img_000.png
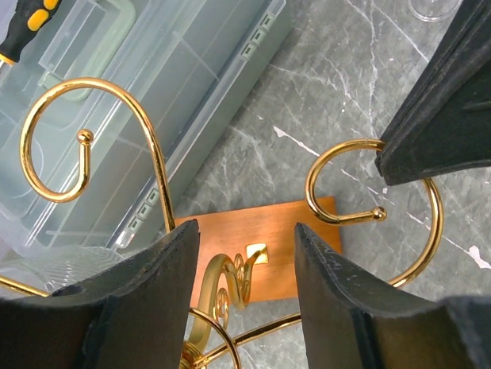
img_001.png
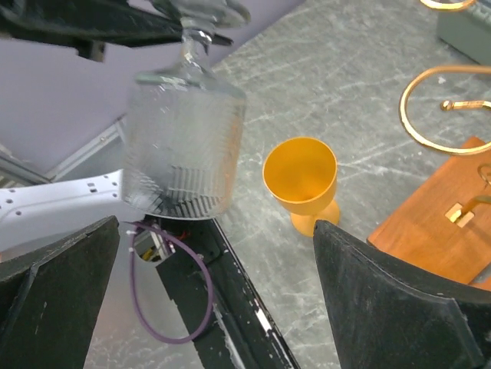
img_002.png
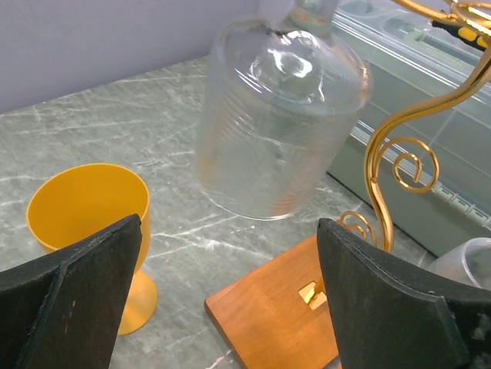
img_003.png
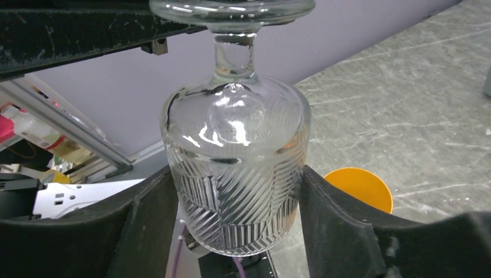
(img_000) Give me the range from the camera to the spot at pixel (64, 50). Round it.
Close to 34 cm.
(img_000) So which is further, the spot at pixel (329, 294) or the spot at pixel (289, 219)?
The spot at pixel (289, 219), I'd say.
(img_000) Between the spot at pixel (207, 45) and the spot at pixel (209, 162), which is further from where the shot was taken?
the spot at pixel (209, 162)
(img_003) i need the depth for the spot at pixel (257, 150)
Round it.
The camera is 9 cm from the spot at pixel (257, 150).
